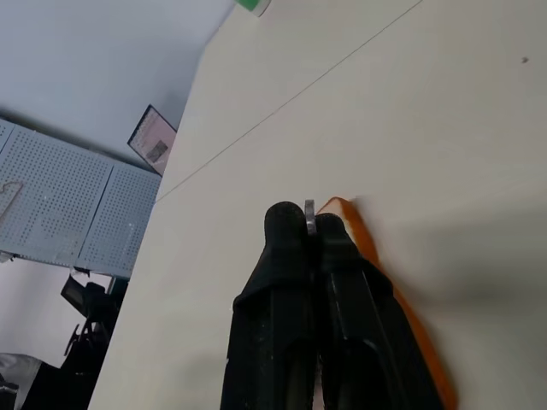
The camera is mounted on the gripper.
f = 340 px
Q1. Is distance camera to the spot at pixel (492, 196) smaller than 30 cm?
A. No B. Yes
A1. B

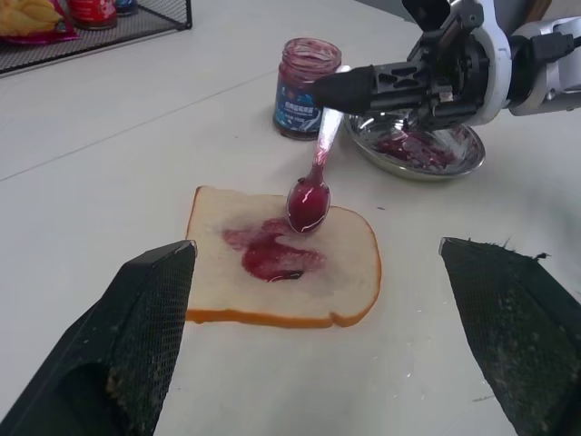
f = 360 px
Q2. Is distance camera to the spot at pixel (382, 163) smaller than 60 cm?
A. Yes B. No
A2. A

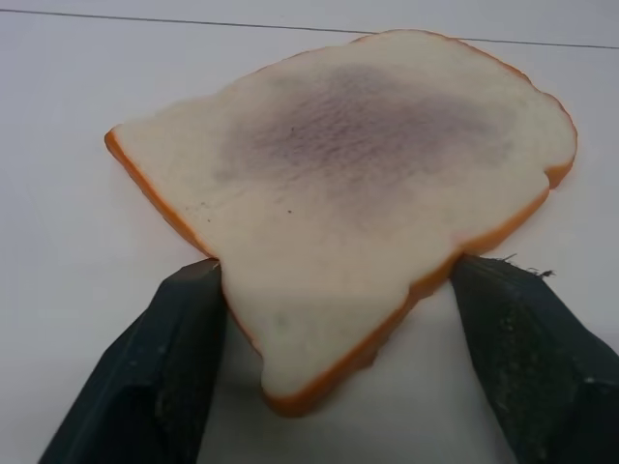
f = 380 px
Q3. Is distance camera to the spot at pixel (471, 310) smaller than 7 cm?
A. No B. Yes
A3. A

